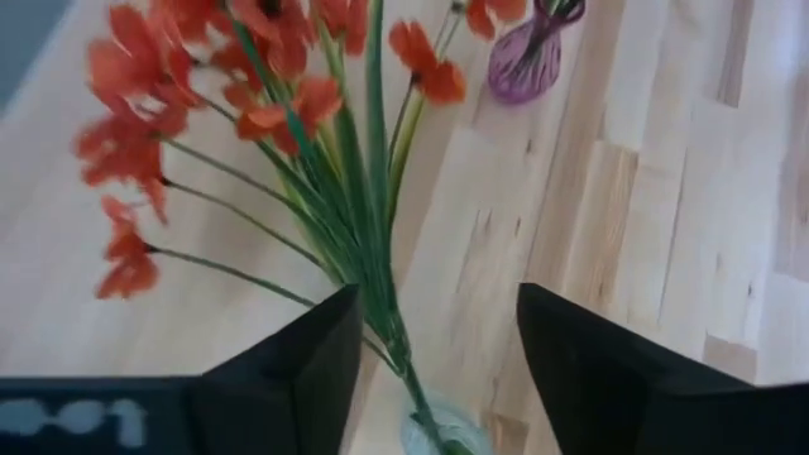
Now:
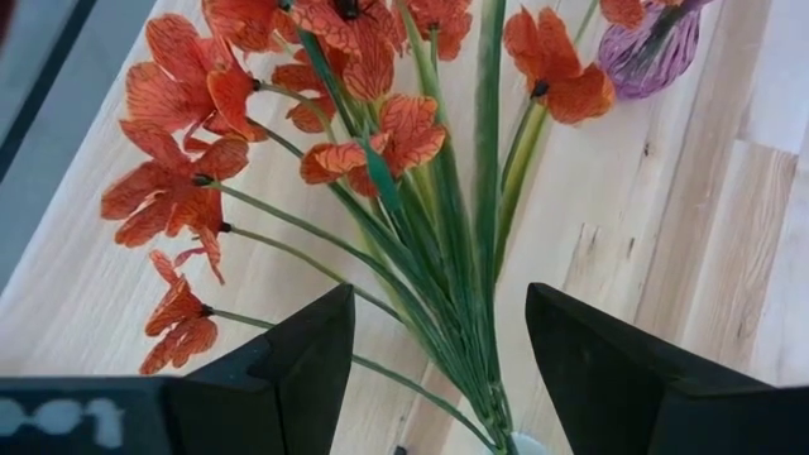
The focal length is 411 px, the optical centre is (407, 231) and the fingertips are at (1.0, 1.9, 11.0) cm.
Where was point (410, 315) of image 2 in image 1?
[325, 257]
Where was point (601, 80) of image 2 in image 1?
[451, 70]
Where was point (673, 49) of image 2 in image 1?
[542, 64]
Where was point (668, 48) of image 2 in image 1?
[538, 63]
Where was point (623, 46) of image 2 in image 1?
[505, 60]
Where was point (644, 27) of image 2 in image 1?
[519, 45]
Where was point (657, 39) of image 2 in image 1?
[530, 56]
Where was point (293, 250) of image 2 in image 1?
[223, 202]
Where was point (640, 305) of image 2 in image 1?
[527, 271]
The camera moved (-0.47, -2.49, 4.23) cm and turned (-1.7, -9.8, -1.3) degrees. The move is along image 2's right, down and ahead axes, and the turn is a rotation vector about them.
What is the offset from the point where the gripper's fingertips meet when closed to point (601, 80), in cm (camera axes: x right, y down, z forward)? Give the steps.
In image 1: (451, 70)
Lens distortion: small
Without the rotation = (451, 70) rotated by (1.7, 9.8, 1.3) degrees = (529, 52)
Shift in x = 529 − 601 = -72 px
Pixels from centre = 529 − 407 = 122 px
Depth = (focal length × move right − pixels from centre × move ahead) ÷ shift = (411 × (-0.47) − 122 × 4.23) ÷ (-72) = (-193.17 − 516.06) ÷ (-72) = -709.23 ÷ (-72) = 9.9 cm
Right of the camera = (x − centre x) × depth ÷ focal length = (601 − 407) × 9.9 ÷ 411 = 4.7 cm
Down from the camera = (y − centre y) × depth ÷ focal length = (80 − 231) × 9.9 ÷ 411 = -3.6 cm
From the fingertips = (right, down, depth) − fingertips = (4.7, -3.6, 9.9) − (1.0, 1.9, 11.0) = (3.7, -5.5, -1.1) cm
Is that point where the fingertips would close? no
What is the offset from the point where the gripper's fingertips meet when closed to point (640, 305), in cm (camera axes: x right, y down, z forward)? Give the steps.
In image 1: (527, 271)
Lens distortion: small
Without the rotation = (527, 271) rotated by (1.7, 9.8, 1.3) degrees = (607, 265)
Shift in y = 265 − 305 = -40 px
Pixels from centre = 265 − 231 = 34 px
Depth = (focal length × move down − pixels from centre × move ahead) ÷ shift = (411 × (-2.49) − 34 × 4.23) ÷ (-40) = (-1023.39 − 143.82) ÷ (-40) = -1167.21 ÷ (-40) = 29.2 cm
Right of the camera ≈ 16.7 cm
Down from the camera ≈ 5.3 cm
From the fingertips = (right, down, depth) − fingertips = (16.7, 5.3, 29.2) − (1.0, 1.9, 11.0) = (15.7, 3.4, 18.2) cm
Is that point where the fingertips would close? no
